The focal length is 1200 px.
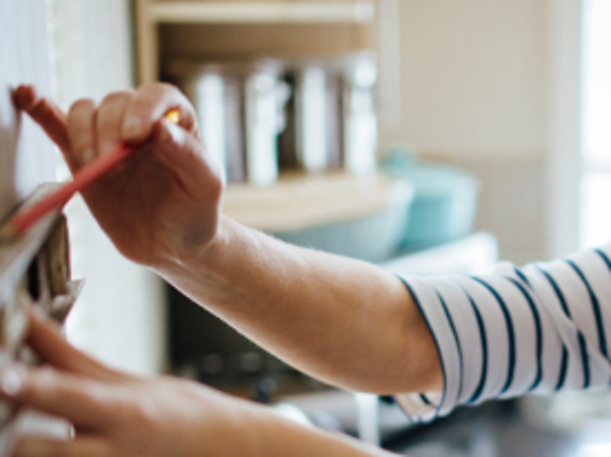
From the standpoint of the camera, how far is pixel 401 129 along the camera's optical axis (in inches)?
131

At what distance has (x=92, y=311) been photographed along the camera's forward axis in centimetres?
207

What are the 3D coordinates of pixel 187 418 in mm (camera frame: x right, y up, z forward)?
(-55, -91, 585)

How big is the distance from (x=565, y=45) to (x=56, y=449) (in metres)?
2.79

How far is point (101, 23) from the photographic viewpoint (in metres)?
2.30

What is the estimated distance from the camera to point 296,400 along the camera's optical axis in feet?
7.44

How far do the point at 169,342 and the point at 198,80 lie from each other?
2.65 ft

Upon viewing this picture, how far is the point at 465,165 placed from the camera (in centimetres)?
329

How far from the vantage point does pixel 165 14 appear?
2607mm

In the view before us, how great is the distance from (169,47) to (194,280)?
1869 mm

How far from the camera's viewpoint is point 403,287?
3.91ft

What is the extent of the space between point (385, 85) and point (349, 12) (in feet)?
1.10

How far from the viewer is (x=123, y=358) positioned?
233cm

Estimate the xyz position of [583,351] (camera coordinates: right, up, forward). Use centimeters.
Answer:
(29, -13, 124)

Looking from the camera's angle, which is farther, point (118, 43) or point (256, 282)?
point (118, 43)

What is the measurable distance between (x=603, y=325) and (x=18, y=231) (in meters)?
0.71

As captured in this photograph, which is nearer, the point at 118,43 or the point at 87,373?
the point at 87,373

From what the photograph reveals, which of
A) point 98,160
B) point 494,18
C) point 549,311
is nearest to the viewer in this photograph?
point 98,160

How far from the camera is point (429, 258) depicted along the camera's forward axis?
2729mm

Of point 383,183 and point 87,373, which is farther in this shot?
point 383,183

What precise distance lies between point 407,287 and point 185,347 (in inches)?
74.2

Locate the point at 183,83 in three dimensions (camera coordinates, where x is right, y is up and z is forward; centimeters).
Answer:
(-24, 29, 250)

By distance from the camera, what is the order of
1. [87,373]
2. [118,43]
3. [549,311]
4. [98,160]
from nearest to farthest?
[87,373] < [98,160] < [549,311] < [118,43]
